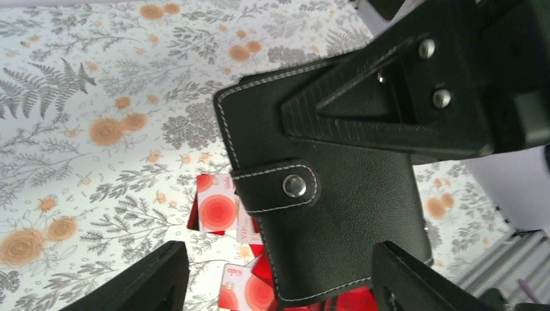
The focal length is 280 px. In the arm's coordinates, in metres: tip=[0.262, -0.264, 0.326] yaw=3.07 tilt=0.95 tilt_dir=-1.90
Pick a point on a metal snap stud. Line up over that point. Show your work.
Metal snap stud: at (294, 187)
Going straight down, the gripper lands at: (204, 286)
Error right in the image ≈ 0.012 m
Error up in the image ≈ 0.031 m
Image right, in the arm's axes = (cos(yaw), sin(yaw)) = (cos(3.07), sin(3.07)) = (-0.997, 0.072)
Image up, in the arm's axes = (-sin(yaw), cos(yaw)) = (-0.072, -0.997)
Move = error right · image right + error up · image up = 0.012 · (-0.997, 0.072) + 0.031 · (-0.072, -0.997) = (-0.014, -0.030) m
New position = tip + move = (0.262, -0.264) + (-0.014, -0.030) = (0.248, -0.294) m
Length of the move = √((-0.014)² + (-0.030)²) = 0.033 m
Lined up before moving (within 0.02 m)? 0.033 ≥ 0.02, so no
